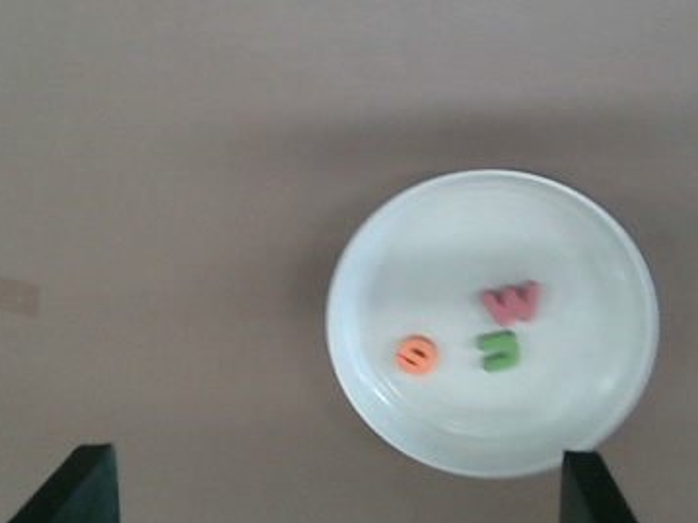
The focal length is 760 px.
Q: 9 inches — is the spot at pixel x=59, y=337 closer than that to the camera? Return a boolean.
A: false
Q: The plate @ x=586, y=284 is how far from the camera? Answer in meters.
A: around 0.459 meters
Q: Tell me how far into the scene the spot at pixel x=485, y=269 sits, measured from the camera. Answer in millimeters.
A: around 466 millimeters
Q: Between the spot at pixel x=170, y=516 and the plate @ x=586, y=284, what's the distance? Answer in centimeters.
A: around 33.4 centimeters
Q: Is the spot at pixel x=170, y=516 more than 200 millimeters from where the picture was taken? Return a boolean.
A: true
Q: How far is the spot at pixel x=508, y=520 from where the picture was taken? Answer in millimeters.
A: around 519 millimeters
